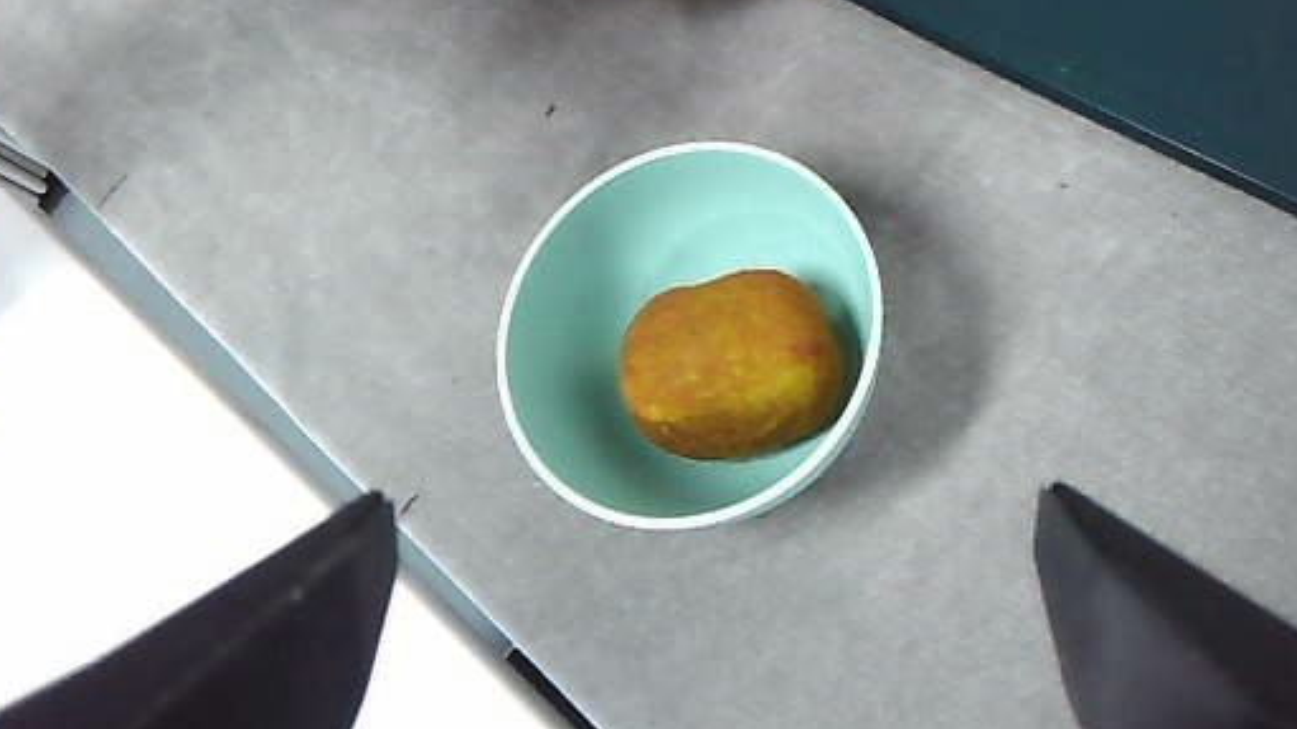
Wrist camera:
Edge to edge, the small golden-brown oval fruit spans 6.8 cm.
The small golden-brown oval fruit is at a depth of 33.6 cm.
